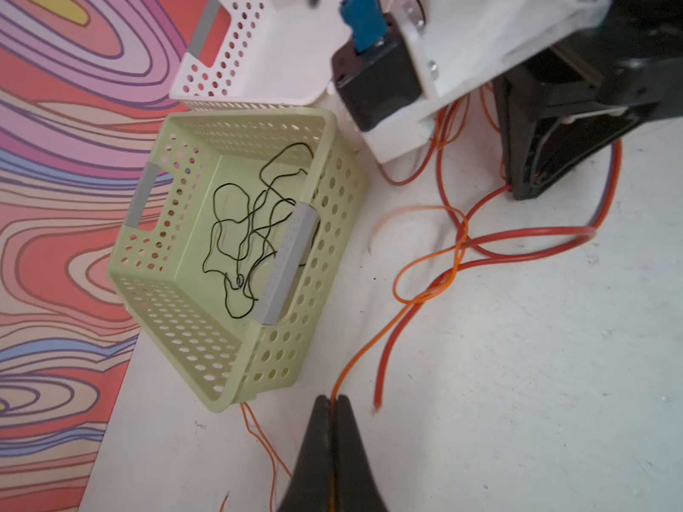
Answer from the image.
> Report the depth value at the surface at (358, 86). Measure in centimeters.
11.7 centimeters from the camera.
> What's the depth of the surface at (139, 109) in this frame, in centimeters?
Close to 42.1 centimeters.
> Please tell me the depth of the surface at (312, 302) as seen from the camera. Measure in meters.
That's 0.243 meters.
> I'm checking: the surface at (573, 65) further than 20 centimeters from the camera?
nope
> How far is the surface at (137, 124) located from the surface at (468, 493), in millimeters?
approx 561 millimeters
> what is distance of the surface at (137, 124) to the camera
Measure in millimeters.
That's 422 millimeters.
